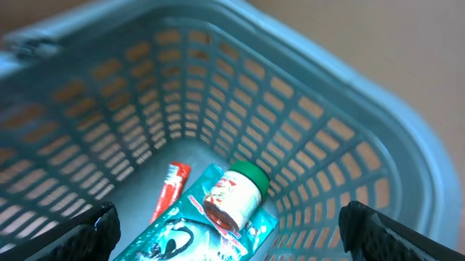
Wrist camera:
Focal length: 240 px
Q1. How far do you have to raise or lower the gripper, in its own frame, to point straight at the green packet at pixel (183, 236)? I need it in millimetres. Use a full sentence.
A1. Viewed through the wrist-mounted camera, the green packet at pixel (183, 236) is displaced vertically from the gripper's boresight by 202 mm down.

Q2. Test item: indicate whether the grey slatted basket at pixel (163, 72) is located left or right of the gripper. Use a full sentence.
A2. Horizontally, the grey slatted basket at pixel (163, 72) is offset from the gripper to the left.

Q3. Work out how far left or right the small jar at pixel (236, 195) is from the claw. I need it in millimetres. Use a full sentence.
A3. Lining my fingers up with the small jar at pixel (236, 195) takes a sideways move of 5 mm right.

Q4. How far do I shift left or right to line up with the red packet at pixel (178, 169)? I need it in millimetres. Use a full sentence.
A4. The left/right gap between the gripper fingers and the red packet at pixel (178, 169) measures 87 mm left.

Q5. Based on the hand-eye camera, up or down to aim at the grey slatted basket at pixel (163, 72)? Use a full sentence.
A5. In the gripper's camera frame, the direction toward the grey slatted basket at pixel (163, 72) is up.

Q6. Looking at the image, does the green packet at pixel (183, 236) sit to the right of the end effector?
A6. No

